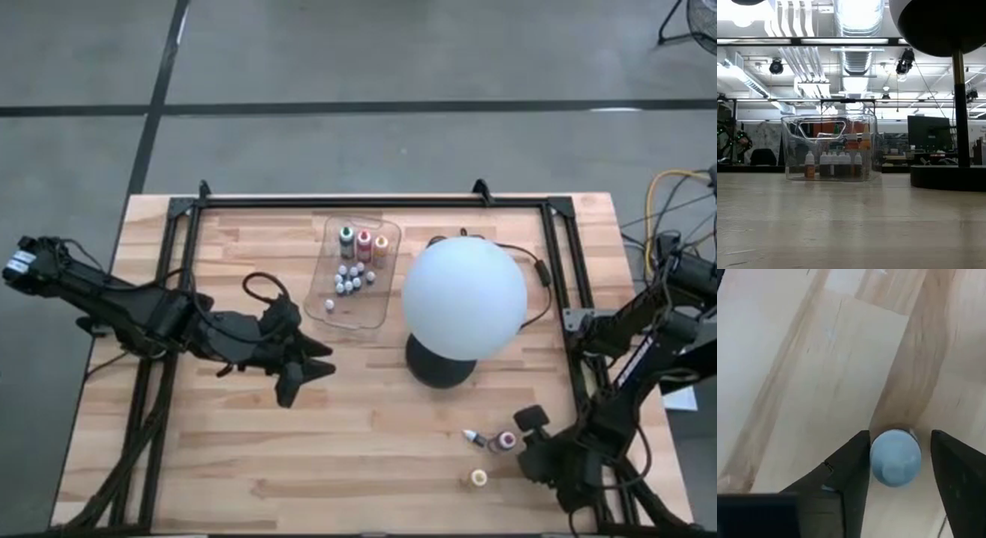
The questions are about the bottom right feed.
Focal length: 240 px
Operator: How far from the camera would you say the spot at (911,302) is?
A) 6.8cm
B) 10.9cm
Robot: B)
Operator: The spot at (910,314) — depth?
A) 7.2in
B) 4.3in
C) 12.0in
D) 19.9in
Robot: B)
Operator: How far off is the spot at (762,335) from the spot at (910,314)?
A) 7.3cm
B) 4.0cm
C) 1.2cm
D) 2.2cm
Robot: A)
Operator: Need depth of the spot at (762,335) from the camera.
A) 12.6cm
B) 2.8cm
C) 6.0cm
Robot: A)
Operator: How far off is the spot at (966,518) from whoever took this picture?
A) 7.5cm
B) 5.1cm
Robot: A)
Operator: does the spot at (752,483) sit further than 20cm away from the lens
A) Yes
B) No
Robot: B)
